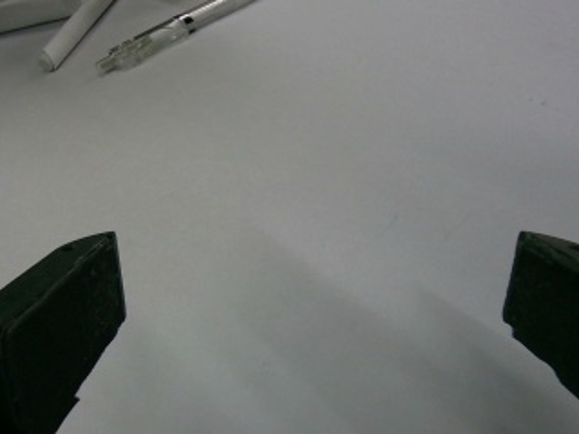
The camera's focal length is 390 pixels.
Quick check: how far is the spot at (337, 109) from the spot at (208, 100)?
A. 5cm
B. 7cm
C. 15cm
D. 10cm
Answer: B
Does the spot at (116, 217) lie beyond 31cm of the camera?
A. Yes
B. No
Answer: B
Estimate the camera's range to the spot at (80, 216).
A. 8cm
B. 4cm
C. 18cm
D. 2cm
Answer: C
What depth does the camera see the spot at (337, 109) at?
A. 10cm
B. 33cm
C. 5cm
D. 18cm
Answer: D
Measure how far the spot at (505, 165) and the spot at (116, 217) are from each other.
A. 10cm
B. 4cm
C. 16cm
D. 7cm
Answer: C
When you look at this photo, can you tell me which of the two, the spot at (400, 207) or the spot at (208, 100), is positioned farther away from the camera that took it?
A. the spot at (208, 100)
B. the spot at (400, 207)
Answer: A
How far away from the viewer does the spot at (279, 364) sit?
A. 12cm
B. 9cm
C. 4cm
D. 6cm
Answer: A
